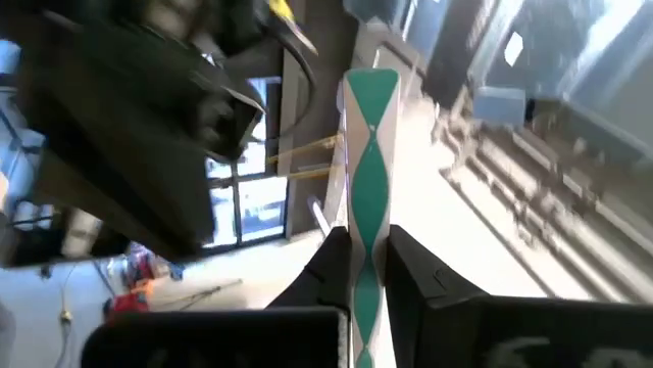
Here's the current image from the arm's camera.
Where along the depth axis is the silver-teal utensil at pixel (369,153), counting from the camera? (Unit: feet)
The range from the camera to the silver-teal utensil at pixel (369,153) is 0.3 ft.
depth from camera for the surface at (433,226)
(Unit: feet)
From the viewpoint of this photo, the surface at (433,226) is 11.2 ft away.
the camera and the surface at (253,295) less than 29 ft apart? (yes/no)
Yes.
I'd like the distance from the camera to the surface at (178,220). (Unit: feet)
The surface at (178,220) sits 0.3 ft from the camera.
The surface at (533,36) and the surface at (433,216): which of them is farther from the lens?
From the camera's viewpoint, the farther of the surface at (533,36) and the surface at (433,216) is the surface at (433,216).
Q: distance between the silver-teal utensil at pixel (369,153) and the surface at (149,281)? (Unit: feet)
The silver-teal utensil at pixel (369,153) and the surface at (149,281) are 18.7 ft apart.
